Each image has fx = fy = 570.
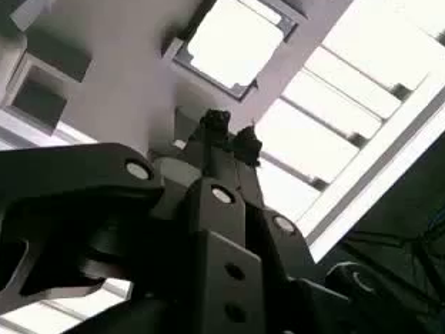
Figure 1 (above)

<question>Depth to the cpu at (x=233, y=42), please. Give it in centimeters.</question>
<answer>32.2</answer>
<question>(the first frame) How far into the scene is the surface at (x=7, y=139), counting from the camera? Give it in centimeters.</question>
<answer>36.6</answer>
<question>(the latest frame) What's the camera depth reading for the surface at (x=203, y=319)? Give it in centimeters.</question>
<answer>7.7</answer>
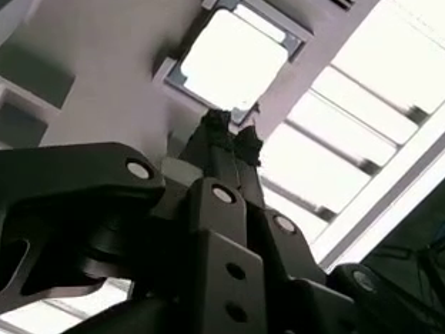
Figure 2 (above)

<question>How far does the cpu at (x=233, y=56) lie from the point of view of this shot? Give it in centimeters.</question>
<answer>28.5</answer>
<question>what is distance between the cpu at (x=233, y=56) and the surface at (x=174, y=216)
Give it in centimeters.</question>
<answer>18.2</answer>
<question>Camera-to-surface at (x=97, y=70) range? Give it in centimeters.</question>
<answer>29.9</answer>
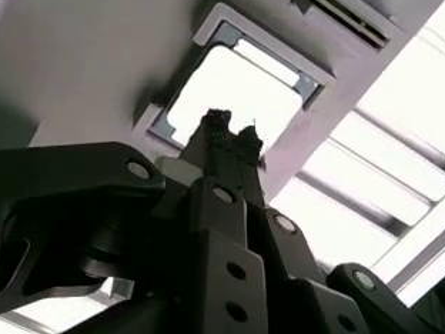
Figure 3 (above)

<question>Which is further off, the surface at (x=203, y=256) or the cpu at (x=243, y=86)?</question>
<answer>cpu at (x=243, y=86)</answer>
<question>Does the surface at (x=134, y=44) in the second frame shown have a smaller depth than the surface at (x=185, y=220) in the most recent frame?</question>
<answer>no</answer>
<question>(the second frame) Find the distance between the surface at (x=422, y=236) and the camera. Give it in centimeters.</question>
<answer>141.5</answer>
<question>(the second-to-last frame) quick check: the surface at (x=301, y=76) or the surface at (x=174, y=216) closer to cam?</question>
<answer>surface at (x=174, y=216)</answer>
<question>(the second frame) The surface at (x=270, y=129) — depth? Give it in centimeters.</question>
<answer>32.4</answer>
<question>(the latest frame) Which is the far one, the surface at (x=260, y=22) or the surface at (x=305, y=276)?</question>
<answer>surface at (x=260, y=22)</answer>
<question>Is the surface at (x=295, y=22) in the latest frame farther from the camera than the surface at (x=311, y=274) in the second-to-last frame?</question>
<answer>yes</answer>
